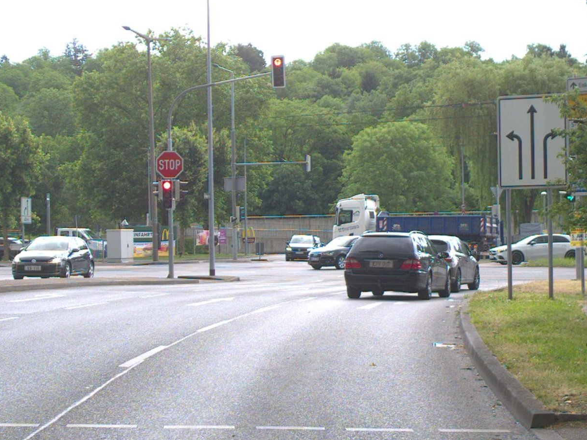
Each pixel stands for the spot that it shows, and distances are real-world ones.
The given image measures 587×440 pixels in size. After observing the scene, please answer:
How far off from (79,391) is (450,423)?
344cm

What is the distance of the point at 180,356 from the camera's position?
18.0 metres

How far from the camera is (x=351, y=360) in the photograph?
712 inches

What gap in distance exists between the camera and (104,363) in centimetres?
1705

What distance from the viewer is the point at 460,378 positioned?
16394 mm

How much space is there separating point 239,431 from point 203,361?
18.8 ft

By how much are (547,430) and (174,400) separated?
3.39 meters

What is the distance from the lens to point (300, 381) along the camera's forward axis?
611 inches

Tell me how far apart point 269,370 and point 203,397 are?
2.75 metres

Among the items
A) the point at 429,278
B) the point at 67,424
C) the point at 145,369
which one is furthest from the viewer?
the point at 429,278

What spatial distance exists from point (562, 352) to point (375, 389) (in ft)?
9.85

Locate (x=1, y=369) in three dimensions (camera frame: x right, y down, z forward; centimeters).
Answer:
(-286, 145, 1621)

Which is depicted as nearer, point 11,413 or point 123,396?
point 11,413

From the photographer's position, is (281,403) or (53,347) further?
(53,347)

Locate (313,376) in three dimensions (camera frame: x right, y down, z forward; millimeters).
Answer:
(195, 1523, 16346)

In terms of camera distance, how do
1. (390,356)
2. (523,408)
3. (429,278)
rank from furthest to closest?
1. (429,278)
2. (390,356)
3. (523,408)

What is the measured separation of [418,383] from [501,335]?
5.06 meters

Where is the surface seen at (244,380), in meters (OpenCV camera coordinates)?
(-0.46, 1.49, 15.51)

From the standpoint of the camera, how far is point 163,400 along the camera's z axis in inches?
539

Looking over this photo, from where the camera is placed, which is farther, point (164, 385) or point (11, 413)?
point (164, 385)

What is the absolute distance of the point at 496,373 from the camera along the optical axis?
1645cm

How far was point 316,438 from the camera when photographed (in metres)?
11.5

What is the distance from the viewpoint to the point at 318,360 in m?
18.1
